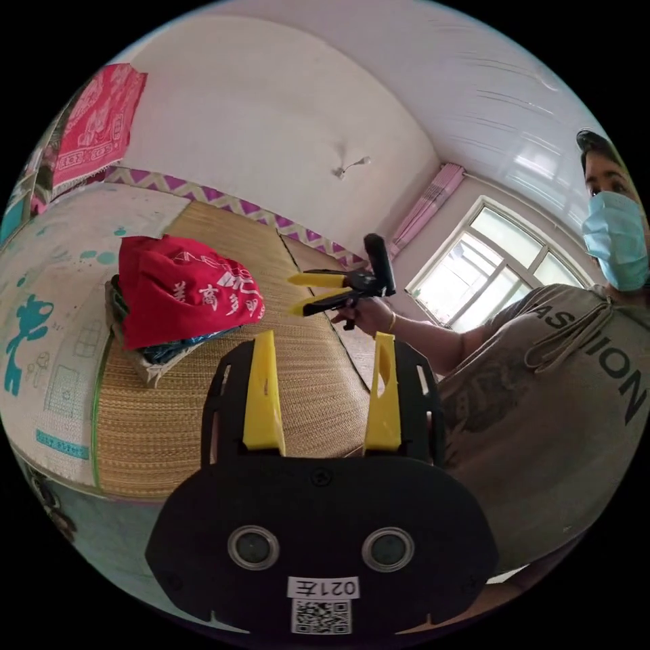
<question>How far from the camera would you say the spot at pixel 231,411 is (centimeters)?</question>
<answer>The spot at pixel 231,411 sits about 7.0 centimeters away.</answer>
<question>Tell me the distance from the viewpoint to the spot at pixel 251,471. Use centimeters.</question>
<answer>Roughly 4.6 centimeters from the viewpoint.</answer>
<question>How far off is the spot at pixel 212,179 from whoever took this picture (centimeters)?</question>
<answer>Roughly 130.0 centimeters from the viewpoint.</answer>
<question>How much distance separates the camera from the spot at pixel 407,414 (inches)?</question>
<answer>It's 2.8 inches away.</answer>
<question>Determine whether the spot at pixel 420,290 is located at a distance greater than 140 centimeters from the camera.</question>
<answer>Yes.</answer>
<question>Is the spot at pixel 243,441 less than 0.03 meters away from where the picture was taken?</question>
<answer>No.</answer>
